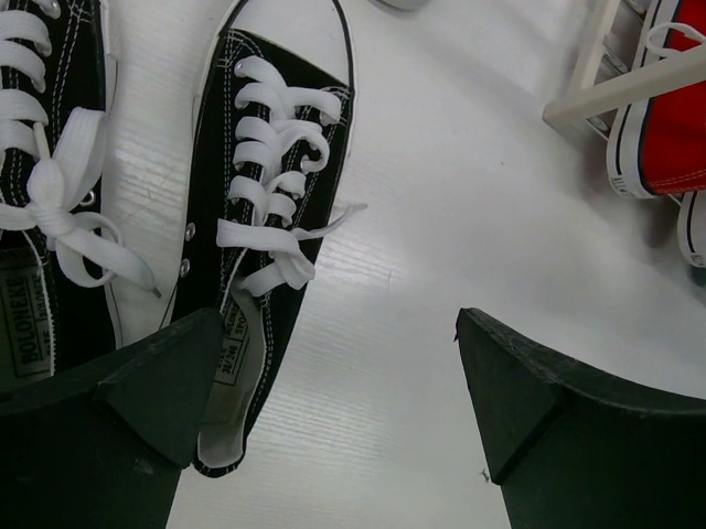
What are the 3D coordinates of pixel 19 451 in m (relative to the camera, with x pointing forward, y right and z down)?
(0.061, -0.048, 0.026)

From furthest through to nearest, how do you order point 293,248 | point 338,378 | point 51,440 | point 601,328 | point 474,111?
point 601,328 → point 474,111 → point 338,378 → point 293,248 → point 51,440

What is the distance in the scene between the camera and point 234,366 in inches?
7.97

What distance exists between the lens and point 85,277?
0.513ft

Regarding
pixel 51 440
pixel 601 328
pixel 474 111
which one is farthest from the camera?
pixel 601 328

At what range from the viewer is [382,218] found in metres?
0.291

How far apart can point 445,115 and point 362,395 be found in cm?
20.5

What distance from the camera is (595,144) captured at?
0.379 meters

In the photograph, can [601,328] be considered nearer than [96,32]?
No

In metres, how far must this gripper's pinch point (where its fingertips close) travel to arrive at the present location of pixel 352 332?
0.138

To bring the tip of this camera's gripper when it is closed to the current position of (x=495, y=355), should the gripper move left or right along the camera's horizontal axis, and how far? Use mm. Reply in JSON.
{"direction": "right", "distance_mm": 42}

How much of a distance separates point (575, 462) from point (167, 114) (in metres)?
0.242

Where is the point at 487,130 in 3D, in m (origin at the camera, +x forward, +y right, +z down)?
(0.326, 0.099, -0.106)

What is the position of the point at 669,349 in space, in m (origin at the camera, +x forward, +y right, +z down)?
(0.442, 0.324, 0.082)

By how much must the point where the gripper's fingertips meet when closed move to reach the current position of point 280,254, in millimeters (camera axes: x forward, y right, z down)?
(29, -25, -23)

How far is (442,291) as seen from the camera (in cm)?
31.5

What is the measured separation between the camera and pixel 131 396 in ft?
0.298

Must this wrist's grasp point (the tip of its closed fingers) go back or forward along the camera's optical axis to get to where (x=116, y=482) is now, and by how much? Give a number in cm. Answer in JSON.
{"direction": "back", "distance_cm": 6.4}

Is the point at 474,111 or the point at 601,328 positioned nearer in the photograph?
the point at 474,111

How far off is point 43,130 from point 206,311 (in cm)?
8.6

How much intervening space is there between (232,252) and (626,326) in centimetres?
39.4

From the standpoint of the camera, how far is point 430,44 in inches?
11.86

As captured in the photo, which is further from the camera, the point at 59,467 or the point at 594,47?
the point at 594,47

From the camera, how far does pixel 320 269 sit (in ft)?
0.898

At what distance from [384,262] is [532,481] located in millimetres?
209

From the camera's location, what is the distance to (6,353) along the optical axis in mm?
187
